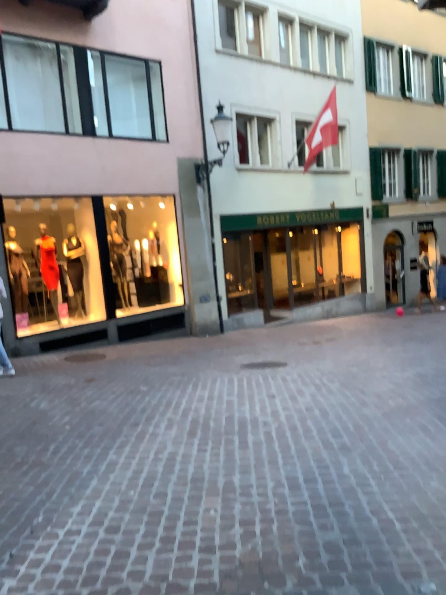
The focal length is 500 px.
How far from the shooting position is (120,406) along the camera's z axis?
480cm

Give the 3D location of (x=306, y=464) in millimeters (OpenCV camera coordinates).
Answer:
(574, 1180, 3371)

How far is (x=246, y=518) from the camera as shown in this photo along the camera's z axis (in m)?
2.71

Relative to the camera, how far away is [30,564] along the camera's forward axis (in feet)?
7.93

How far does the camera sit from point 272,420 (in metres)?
4.30

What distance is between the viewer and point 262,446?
12.3 feet

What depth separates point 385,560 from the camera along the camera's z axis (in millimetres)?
2301

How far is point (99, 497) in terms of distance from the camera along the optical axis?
305 cm

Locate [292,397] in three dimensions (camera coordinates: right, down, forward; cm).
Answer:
(70, 105, 489)

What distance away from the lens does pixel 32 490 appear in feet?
10.5

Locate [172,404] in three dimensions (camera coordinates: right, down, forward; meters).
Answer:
(-0.49, 1.10, 4.83)

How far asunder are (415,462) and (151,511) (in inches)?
71.0

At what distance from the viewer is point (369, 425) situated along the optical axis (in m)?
4.10

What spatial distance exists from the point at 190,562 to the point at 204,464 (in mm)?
1099
